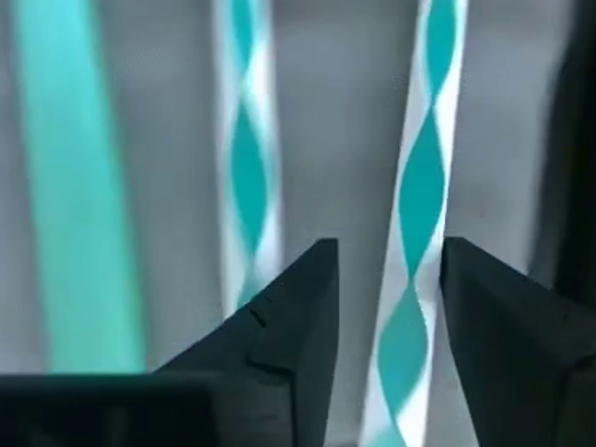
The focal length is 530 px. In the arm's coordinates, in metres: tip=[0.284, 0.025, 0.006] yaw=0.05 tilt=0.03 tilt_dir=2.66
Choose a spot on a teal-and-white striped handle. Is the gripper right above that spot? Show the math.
Teal-and-white striped handle: at (421, 197)
Going straight down, the gripper lands at: (404, 268)
Error right in the picture ≈ 0.004 m
Error up in the picture ≈ 0.015 m
Picture right, in the arm's axes = (cos(yaw), sin(yaw)) = (cos(0.05), sin(0.05)) = (0.999, 0.050)
Picture up, in the arm's axes = (-sin(yaw), cos(yaw)) = (-0.050, 0.999)
Move = error right · picture right + error up · picture up = 0.004 · (0.999, 0.050) + 0.015 · (-0.050, 0.999) = (0.003, 0.015) m
Goal = tip + move = (0.284, 0.025) + (0.003, 0.015) = (0.287, 0.040) m
Length of the move = √(0.003² + 0.015²) = 0.015 m
Lined up (within 0.02 m)? 0.015 < 0.02, so yes
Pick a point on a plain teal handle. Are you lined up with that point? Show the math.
Plain teal handle: at (78, 184)
Going straight down, the gripper lands at: (404, 268)
Error right in the picture ≈ -0.062 m
Error up in the picture ≈ 0.019 m
Picture right, in the arm's axes = (cos(yaw), sin(yaw)) = (cos(0.05), sin(0.05)) = (0.999, 0.050)
Picture up, in the arm's axes = (-sin(yaw), cos(yaw)) = (-0.050, 0.999)
Move = error right · picture right + error up · picture up = -0.062 · (0.999, 0.050) + 0.019 · (-0.050, 0.999) = (-0.063, 0.016) m
Goal = tip + move = (0.284, 0.025) + (-0.063, 0.016) = (0.221, 0.041) m
Length of the move = √((-0.063)² + 0.016²) = 0.065 m
Lined up (within 0.02 m)? 0.065 ≥ 0.02, so no
